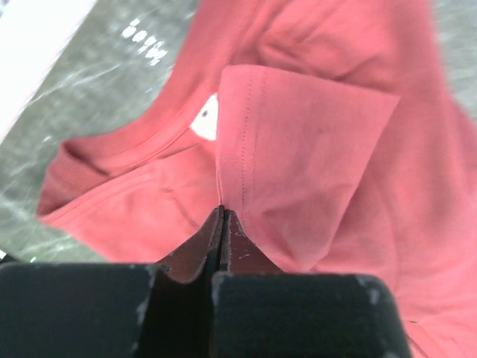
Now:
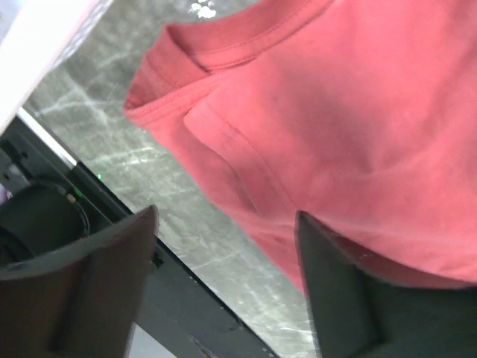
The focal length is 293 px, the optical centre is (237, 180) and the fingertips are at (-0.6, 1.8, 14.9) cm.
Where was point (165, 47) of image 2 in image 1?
[65, 160]
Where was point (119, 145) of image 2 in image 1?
[43, 236]
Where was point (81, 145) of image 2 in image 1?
[7, 239]
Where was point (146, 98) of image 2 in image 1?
[57, 200]
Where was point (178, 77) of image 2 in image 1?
[82, 181]
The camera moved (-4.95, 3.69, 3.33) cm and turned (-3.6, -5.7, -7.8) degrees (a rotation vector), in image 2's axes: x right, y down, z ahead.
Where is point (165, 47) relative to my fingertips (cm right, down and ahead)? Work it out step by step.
Match in image 1: (65, 160)
Lens distortion: small
Corrected for the turn = (65, 160) rotated by (3.6, 5.7, 7.8) degrees = (106, 123)
Disparity in y = 123 - 47 = 76 px
Pixels from centre = 123 - 180 = -57 px
Depth = (focal length * move down - pixels from centre * move ahead) / disparity = (293 * 3.69 - (-57) * 3.33) / 76 = (1081.17 - (-189.81)) / 76 = 1270.98 / 76 = 16.7 cm
Right of the camera = (x - centre x) * depth / focal length = (165 - 237) * 16.7 / 293 = -4.1 cm
Down from the camera = (y - centre y) * depth / focal length = (47 - 180) * 16.7 / 293 = -7.6 cm
From the fingertips = (right, down, depth) - fingertips = (-4.1, -7.6, 16.7) - (-0.6, 1.8, 14.9) = (-3.5, -9.4, 1.8) cm
Between the fingers? no
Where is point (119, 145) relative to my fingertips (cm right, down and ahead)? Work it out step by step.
Match in image 1: (43, 236)
Lens distortion: small
Corrected for the turn = (43, 236) rotated by (3.6, 5.7, 7.8) degrees = (79, 191)
Disparity in y = 191 - 145 = 46 px
Pixels from centre = 191 - 180 = 11 px
Depth = (focal length * move down - pixels from centre * move ahead) / disparity = (293 * 3.69 - 11 * 3.33) / 46 = (1081.17 - 36.63) / 46 = 1044.54 / 46 = 22.7 cm
Right of the camera = (x - centre x) * depth / focal length = (119 - 237) * 22.7 / 293 = -9.1 cm
Down from the camera = (y - centre y) * depth / focal length = (145 - 180) * 22.7 / 293 = -2.7 cm
From the fingertips = (right, down, depth) - fingertips = (-9.1, -2.7, 22.7) - (-0.6, 1.8, 14.9) = (-8.5, -4.5, 7.8) cm
Between the fingers? no
